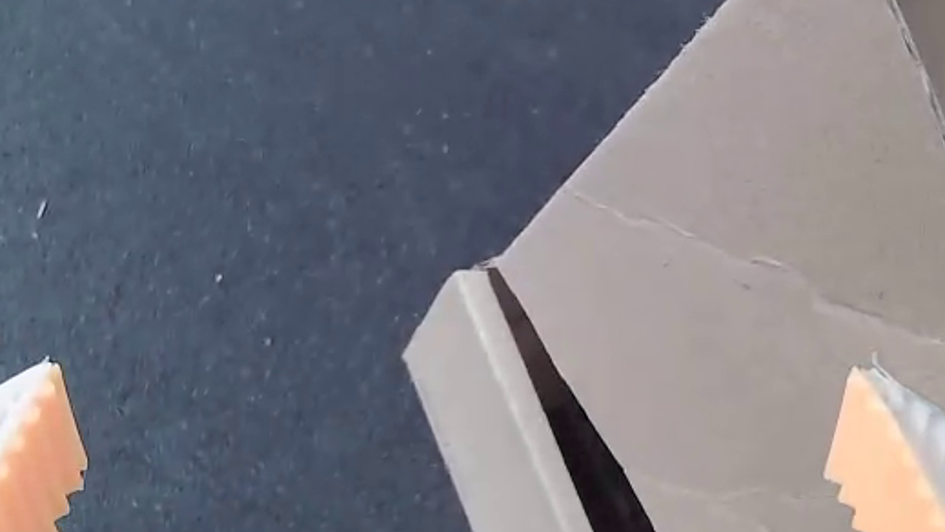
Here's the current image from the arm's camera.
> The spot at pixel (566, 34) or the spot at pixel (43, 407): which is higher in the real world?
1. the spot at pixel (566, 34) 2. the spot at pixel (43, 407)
2
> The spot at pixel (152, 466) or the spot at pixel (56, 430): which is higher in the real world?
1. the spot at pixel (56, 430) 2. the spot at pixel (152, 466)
1
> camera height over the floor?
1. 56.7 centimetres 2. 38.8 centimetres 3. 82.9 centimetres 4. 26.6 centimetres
4
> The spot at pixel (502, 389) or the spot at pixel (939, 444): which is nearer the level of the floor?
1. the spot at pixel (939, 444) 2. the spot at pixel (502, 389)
2
